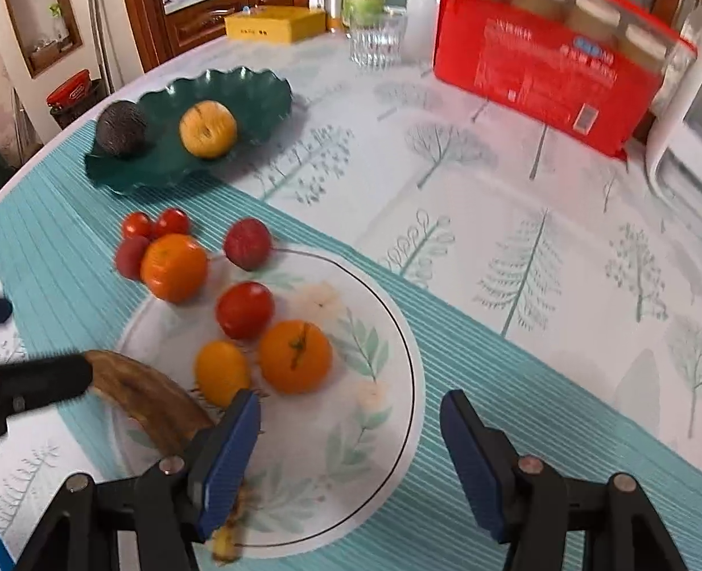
Question: What depth does the camera see the yellow fruit located at (208,129) at? Tell me briefly.
Answer: It's roughly 26.3 centimeters from the lens.

Question: At what distance from the camera does the dark avocado located at (122,129) appear? Tell me briefly.
Answer: It's 27.4 centimeters away.

Question: Camera-wise, the yellow box located at (272,24) or the red package located at (548,55), which is closer? Tell me briefly.
Answer: The red package is closer to the camera.

Question: Depth reading at the green plate located at (247,89)? Tell me briefly.
Answer: The green plate located at (247,89) sits about 35.9 centimeters away.

Question: what is the distance from camera to the surface at (119,87) minus the distance to the surface at (517,412)
Tell me briefly.
Answer: The surface at (119,87) is 95.9 centimeters farther back.

Question: Report the point-to-point distance between the white plate located at (378,311) and the dark avocado located at (122,129). Tell me briefly.
Answer: 31.3 centimeters

Question: distance from camera to the surface at (288,346)? Tell me briefly.
Answer: The surface at (288,346) sits about 17.1 centimeters away.

